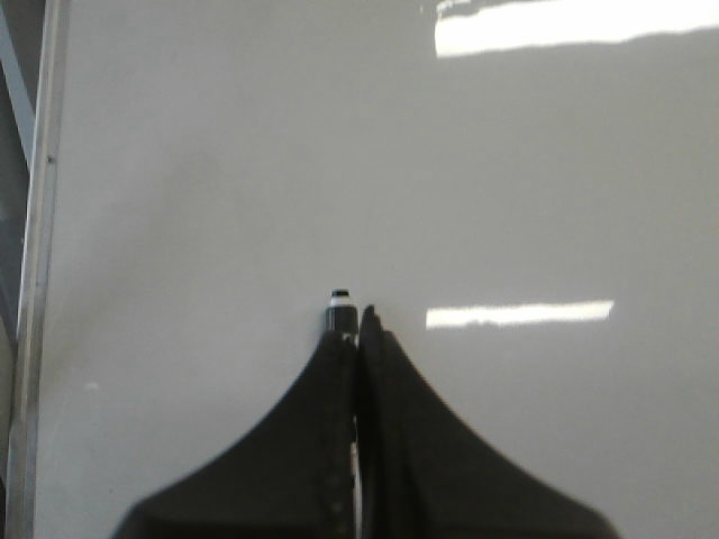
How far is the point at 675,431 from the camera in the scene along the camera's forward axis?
0.391m

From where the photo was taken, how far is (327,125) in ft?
1.512

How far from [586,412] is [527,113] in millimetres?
235

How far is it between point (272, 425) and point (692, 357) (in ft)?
1.344

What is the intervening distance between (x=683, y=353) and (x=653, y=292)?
0.047 metres

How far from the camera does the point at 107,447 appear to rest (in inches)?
16.37

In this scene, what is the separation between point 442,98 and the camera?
45.9 cm

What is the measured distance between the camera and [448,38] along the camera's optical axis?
1.544 feet

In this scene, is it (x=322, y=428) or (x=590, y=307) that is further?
(x=590, y=307)

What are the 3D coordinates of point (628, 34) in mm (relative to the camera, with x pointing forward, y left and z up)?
(459, -222, 174)

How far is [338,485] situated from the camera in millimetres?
67

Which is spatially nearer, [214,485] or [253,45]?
[214,485]

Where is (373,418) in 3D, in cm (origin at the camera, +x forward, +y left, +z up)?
(9.6, -0.2, -3.0)

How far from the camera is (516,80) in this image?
0.458 metres

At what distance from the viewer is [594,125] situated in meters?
0.444

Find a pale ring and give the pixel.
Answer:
(340, 305)

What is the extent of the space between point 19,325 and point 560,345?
16.41 inches
